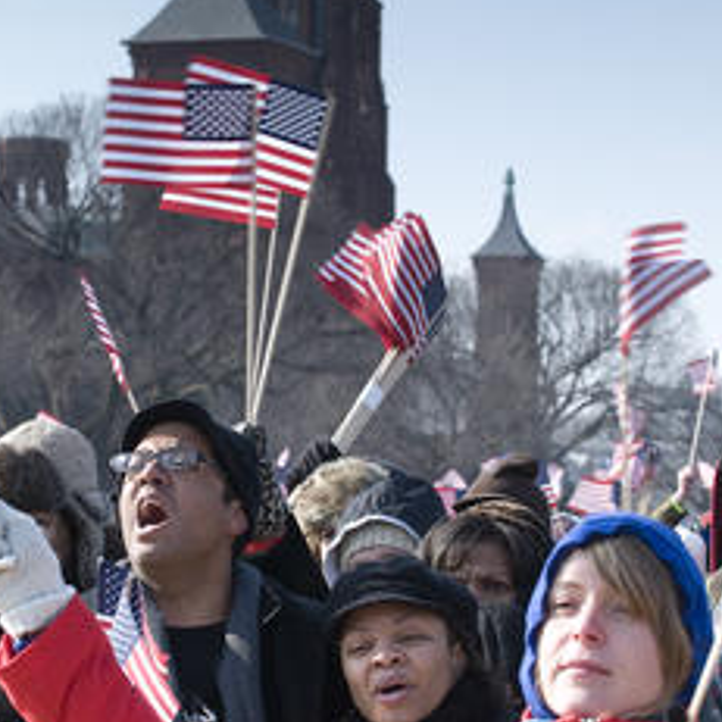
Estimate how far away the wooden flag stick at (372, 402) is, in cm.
735.5
